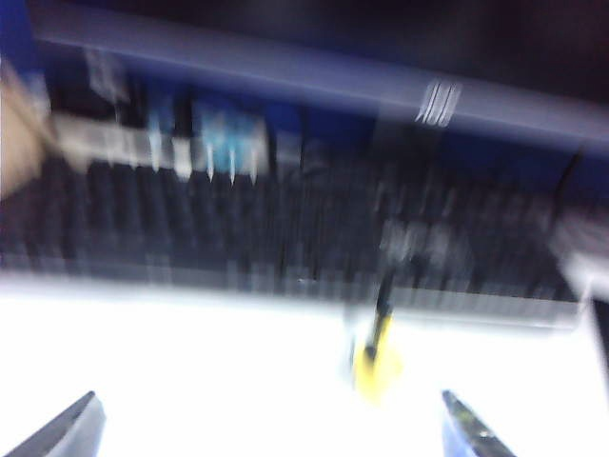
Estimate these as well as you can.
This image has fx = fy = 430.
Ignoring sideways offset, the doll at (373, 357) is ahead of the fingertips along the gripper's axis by 12.0 centimetres.
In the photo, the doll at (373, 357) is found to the right of the gripper.
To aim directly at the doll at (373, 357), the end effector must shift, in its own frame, down.
